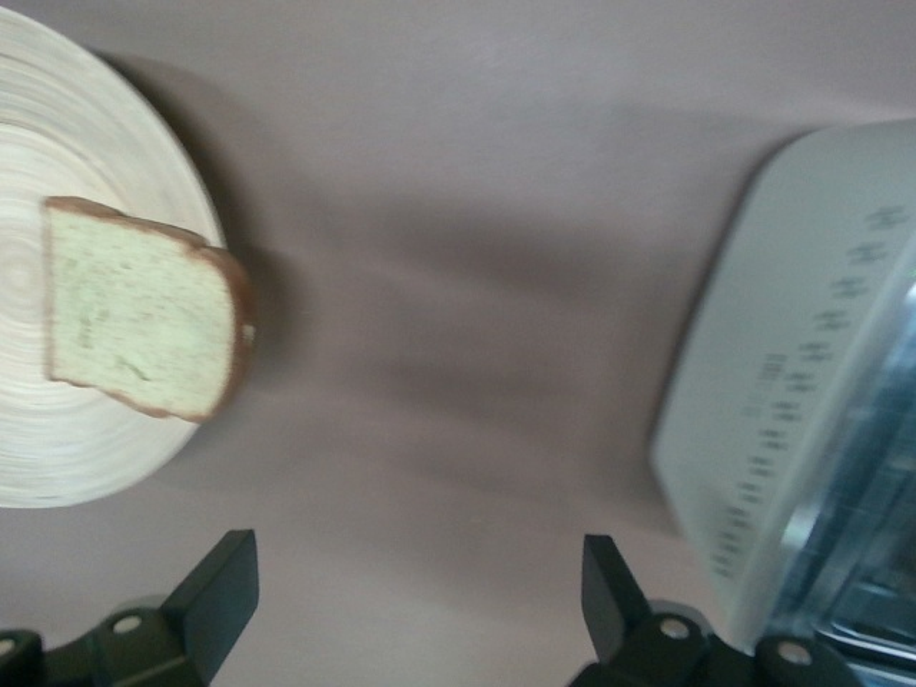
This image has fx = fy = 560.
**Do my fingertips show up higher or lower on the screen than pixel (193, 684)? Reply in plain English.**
In the camera image, the fingertips appear higher than pixel (193, 684).

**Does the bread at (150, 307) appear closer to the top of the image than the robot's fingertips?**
Yes.

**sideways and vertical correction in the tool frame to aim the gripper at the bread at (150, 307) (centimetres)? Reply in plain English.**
To line the gripper up with the bread at (150, 307) in its own frame, it should move 18 centimetres left and 6 centimetres up.

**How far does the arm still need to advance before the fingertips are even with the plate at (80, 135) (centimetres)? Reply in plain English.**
For the fingertips to be even with the plate at (80, 135), the arm must advance 20 centimetres.

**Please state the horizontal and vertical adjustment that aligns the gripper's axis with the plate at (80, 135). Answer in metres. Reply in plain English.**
Aligning the claw with the plate at (80, 135) in the tool frame takes 0.22 metres left and 0.17 metres up.

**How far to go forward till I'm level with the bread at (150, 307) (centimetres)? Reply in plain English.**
Only counting the approach direction, the bread at (150, 307) is forward of the fingertip plane by 19 centimetres.

